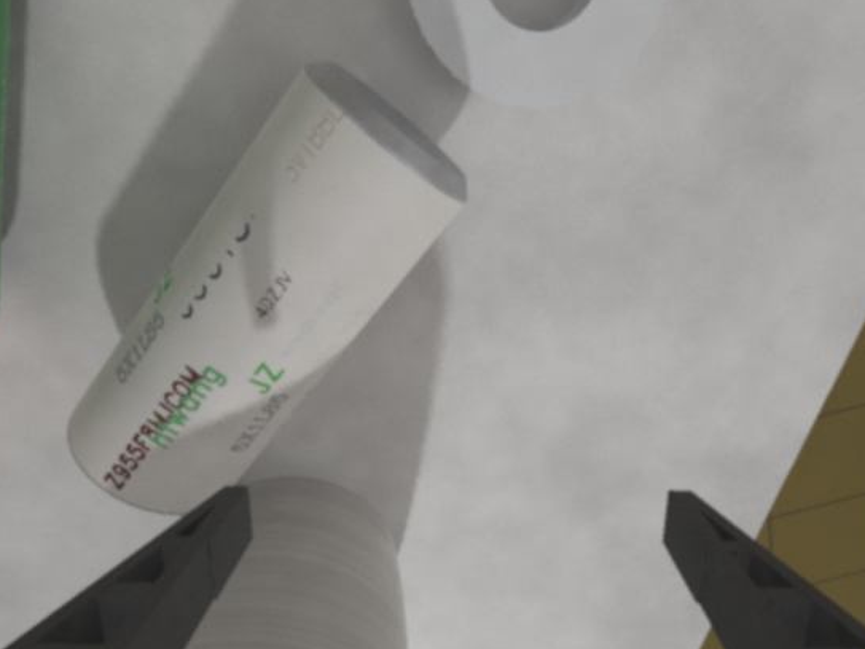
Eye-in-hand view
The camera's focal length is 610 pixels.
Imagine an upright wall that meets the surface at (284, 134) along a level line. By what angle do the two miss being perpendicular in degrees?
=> 50
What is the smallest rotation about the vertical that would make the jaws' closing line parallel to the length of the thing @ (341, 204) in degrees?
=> 51
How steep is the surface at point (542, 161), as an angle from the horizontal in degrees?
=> 0
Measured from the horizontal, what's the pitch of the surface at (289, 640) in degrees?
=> 90
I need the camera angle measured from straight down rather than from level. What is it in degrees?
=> 23
